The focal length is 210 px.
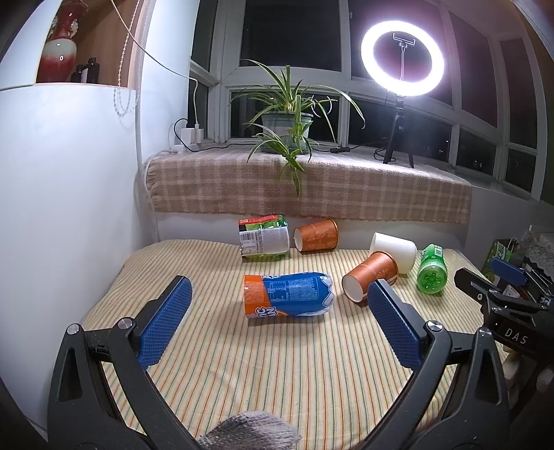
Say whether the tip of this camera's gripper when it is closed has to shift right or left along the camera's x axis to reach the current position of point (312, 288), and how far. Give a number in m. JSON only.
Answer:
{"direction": "right", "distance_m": 0.047}

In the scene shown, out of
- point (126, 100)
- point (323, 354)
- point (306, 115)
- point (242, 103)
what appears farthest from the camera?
point (242, 103)

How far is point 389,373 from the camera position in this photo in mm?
189

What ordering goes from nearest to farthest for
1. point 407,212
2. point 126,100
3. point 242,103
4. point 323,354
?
point 323,354 < point 126,100 < point 407,212 < point 242,103

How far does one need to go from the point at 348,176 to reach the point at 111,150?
20.97 inches

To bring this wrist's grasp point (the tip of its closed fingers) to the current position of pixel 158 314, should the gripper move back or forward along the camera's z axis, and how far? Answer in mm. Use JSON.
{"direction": "back", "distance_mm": 59}

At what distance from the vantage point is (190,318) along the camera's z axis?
271 mm

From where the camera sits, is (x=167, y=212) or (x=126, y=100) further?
(x=167, y=212)

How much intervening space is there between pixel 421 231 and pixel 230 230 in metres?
0.517

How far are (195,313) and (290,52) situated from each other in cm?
128.0

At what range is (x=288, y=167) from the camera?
1.471 feet

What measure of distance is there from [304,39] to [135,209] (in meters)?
1.213

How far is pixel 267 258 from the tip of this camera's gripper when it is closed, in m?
0.313

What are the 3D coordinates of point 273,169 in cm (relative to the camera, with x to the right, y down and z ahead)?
(-0.9, -10.6, 45.1)

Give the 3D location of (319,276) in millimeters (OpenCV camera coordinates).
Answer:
(57, 79, 283)

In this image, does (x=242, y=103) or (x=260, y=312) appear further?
(x=242, y=103)

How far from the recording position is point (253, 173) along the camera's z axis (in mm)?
455

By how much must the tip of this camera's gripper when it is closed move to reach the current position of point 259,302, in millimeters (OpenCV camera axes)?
(-23, 74, 131)

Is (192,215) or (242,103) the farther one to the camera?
(242,103)

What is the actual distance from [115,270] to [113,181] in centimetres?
20.1

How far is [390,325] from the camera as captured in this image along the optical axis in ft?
0.253

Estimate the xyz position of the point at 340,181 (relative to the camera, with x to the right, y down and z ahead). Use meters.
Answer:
(0.140, -0.083, 0.454)

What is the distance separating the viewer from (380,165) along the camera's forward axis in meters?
0.478

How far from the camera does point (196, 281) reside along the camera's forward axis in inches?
13.85

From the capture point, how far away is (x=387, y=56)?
1.394 ft

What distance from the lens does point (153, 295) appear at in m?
0.299

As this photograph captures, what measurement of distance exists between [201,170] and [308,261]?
0.308m
